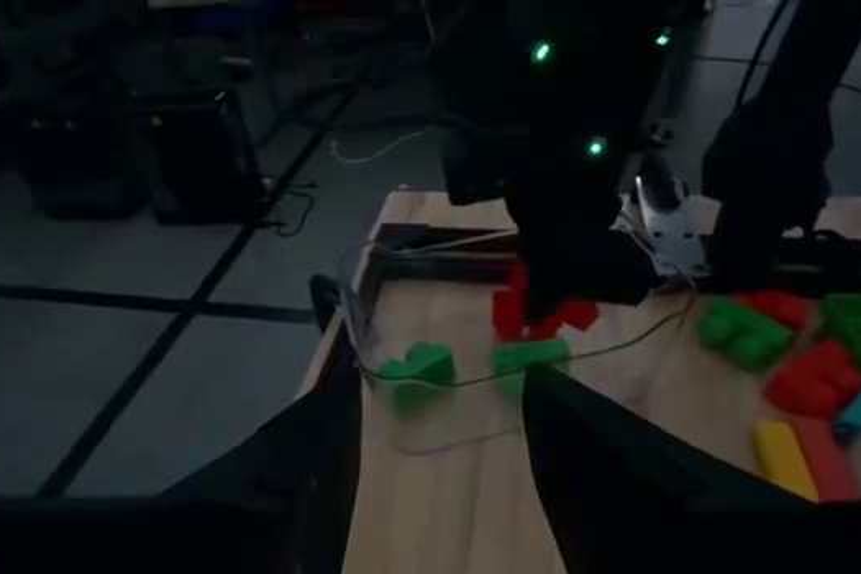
[request] For the gripper to line up with the yellow bar at pixel (779, 453), what vertical move in the end effector's frame is needed?
[A] down: 7 in
[B] up: 7 in
[reply] [A]
[request] Exercise: find the lateral displacement from the fingertips to the yellow bar at pixel (779, 453).
[A] left: 10 in
[B] right: 10 in
[reply] [B]
[request] For the next grasp on the red block at pixel (812, 387), shift left or shift right?
[A] left
[B] right
[reply] [B]
